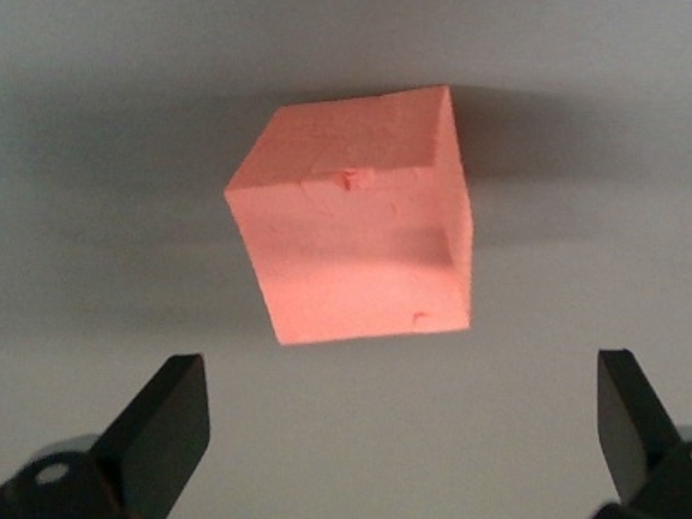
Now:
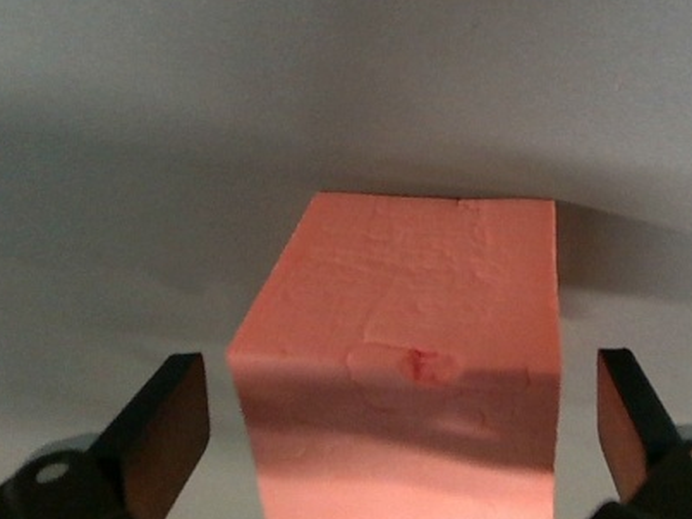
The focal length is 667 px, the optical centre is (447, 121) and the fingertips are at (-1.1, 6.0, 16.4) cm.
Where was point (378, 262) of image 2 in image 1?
[321, 134]
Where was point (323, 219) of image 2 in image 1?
[284, 119]
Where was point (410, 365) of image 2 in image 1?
[342, 181]
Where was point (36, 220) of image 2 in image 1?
[81, 162]
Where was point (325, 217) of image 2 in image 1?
[285, 118]
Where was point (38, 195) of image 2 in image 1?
[80, 142]
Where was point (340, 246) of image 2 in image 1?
[296, 131]
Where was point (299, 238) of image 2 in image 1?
[268, 132]
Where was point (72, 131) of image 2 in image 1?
[100, 89]
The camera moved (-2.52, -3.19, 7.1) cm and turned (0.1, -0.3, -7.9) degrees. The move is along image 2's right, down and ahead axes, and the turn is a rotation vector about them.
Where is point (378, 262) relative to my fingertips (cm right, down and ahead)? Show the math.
In image 1: (321, 134)
Lens distortion: small
Without the rotation = (321, 134) rotated by (-0.1, 0.3, 7.9) degrees = (324, 118)
Parallax in y = 118 - 262 = -144 px
Pixels from centre = 118 - 121 = -3 px
Depth = (focal length × move down - pixels from centre × move ahead) / parallax = (667 × (-3.19) - (-3) × 7.1) / (-144) = (-2127.73 - (-21.3)) / (-144) = -2106.43 / (-144) = 14.6 cm
Right of the camera = (x - centre x) × depth / focal length = (378 - 447) × 14.6 / 667 = -1.5 cm
Down from the camera = (y - centre y) × depth / focal length = (262 - 121) × 14.6 / 667 = 3.1 cm
Offset = (right, down, depth) - fingertips = (-1.5, 3.1, 14.6) - (-1.1, 6.0, 16.4) = (-0.4, -2.9, -1.8) cm
Between the fingers? no
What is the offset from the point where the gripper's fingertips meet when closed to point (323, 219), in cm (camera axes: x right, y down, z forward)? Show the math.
In image 1: (284, 119)
Lens distortion: small
Without the rotation = (284, 119) rotated by (-0.1, 0.3, 7.9) degrees = (289, 98)
Parallax in y = 98 - 219 = -121 px
Pixels from centre = 98 - 121 = -23 px
Depth = (focal length × move down - pixels from centre × move ahead) / parallax = (667 × (-3.19) - (-23) × 7.1) / (-121) = (-2127.73 - (-163.3)) / (-121) = -1964.43 / (-121) = 16.2 cm
Right of the camera = (x - centre x) × depth / focal length = (323 - 447) × 16.2 / 667 = -3.0 cm
Down from the camera = (y - centre y) × depth / focal length = (219 - 121) × 16.2 / 667 = 2.4 cm
Offset = (right, down, depth) - fingertips = (-3.0, 2.4, 16.2) - (-1.1, 6.0, 16.4) = (-1.9, -3.6, -0.2) cm
Between the fingers? no
